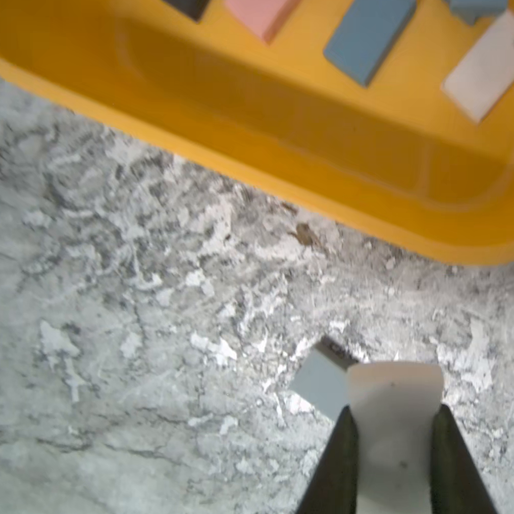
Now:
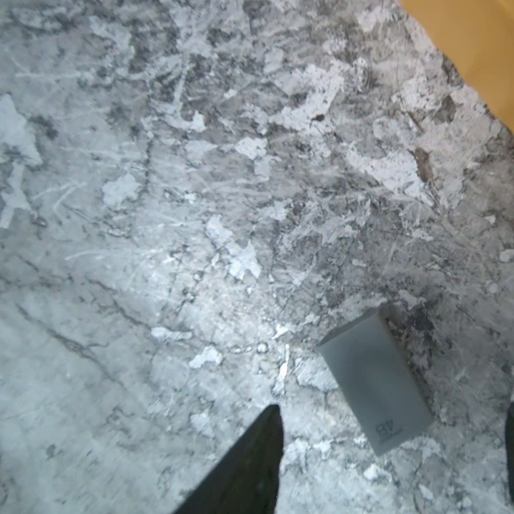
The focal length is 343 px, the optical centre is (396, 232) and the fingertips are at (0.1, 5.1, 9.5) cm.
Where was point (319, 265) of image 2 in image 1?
[270, 331]
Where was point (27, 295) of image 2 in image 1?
[107, 435]
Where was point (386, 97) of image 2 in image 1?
[263, 201]
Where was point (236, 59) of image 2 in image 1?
[161, 227]
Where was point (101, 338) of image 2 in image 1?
[161, 441]
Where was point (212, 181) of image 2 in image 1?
[181, 311]
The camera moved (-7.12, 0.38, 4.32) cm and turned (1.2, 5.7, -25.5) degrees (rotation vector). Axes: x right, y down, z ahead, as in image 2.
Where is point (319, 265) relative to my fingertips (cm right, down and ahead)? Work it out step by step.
In image 1: (270, 331)
Lens distortion: small
Without the rotation = (270, 331) rotated by (-1.2, -5.7, 25.5) degrees = (196, 268)
Shift in x = 196 − 319 = -123 px
Pixels from centre = 196 − 396 = -200 px
Depth = (focal length × move right − pixels from centre × move ahead) ÷ shift = (343 × (-7.12) − (-200) × 4.32) ÷ (-123) = (-2442.16 − (-864)) ÷ (-123) = -1578.16 ÷ (-123) = 12.8 cm
Right of the camera = (x − centre x) × depth ÷ focal length = (319 − 396) × 12.8 ÷ 343 = -2.9 cm
Down from the camera = (y − centre y) × depth ÷ focal length = (265 − 232) × 12.8 ÷ 343 = 1.2 cm
From the fingertips = (right, down, depth) − fingertips = (-2.9, 1.2, 12.8) − (0.1, 5.1, 9.5) = (-3.0, -3.9, 3.3) cm
Between the fingers? no
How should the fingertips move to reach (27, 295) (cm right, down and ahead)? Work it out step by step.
In image 1: (107, 435)
Lens distortion: small, but non-square pixels can throw off triangulation
Depth by eye ≈ 12.9 cm
Right of the camera ≈ -13.9 cm
Down from the camera ≈ 2.2 cm
From the fingertips = (right, down, depth) − fingertips = (-13.9, 2.2, 12.9) − (0.1, 5.1, 9.5) = (-14.0, -2.9, 3.4) cm
Between the fingers? no
